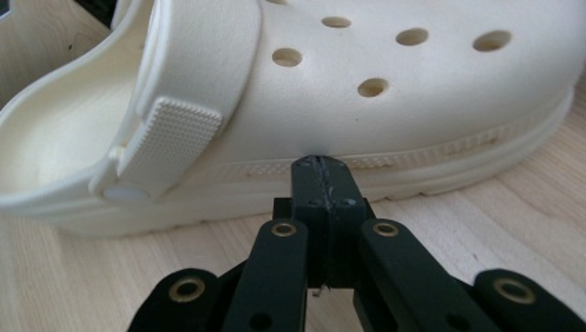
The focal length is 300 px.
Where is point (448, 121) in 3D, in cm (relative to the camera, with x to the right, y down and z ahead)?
(5.9, -1.7, 11.2)

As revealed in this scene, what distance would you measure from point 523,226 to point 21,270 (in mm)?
262

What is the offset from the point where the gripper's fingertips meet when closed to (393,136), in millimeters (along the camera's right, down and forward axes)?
(30, -18, 4)

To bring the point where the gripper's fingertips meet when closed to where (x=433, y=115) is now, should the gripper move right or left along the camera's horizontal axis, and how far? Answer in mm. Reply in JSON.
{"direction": "right", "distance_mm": 43}

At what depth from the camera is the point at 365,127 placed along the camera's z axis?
11.0 centimetres

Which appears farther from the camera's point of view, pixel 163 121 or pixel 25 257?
pixel 25 257

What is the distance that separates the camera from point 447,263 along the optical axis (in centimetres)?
12.4

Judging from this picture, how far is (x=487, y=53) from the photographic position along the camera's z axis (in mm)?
97

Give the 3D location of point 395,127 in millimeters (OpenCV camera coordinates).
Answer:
(39, -14, 114)

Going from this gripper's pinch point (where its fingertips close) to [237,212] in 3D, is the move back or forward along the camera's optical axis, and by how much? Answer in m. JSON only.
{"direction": "forward", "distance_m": 0.036}

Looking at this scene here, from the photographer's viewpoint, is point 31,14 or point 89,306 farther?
point 31,14

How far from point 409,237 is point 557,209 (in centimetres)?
9.6

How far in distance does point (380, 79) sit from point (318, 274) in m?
0.064

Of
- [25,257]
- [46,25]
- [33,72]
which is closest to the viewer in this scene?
[25,257]

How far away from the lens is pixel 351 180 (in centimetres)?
8.7

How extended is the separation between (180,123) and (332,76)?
0.182 feet

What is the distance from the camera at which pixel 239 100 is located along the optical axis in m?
0.107

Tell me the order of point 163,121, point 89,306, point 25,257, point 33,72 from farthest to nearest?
1. point 33,72
2. point 25,257
3. point 89,306
4. point 163,121

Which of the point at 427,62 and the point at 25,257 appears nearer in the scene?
the point at 427,62

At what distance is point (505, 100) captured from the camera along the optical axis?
0.363ft

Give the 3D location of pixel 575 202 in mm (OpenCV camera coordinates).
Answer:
(114, 15, 121)

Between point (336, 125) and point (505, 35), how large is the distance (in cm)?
5.8

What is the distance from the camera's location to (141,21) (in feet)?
0.485

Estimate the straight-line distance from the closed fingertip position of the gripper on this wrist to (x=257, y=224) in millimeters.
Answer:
49

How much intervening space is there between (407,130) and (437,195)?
0.131ft

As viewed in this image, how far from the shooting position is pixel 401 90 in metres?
0.109

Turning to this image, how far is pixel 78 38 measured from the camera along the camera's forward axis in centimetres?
25.4
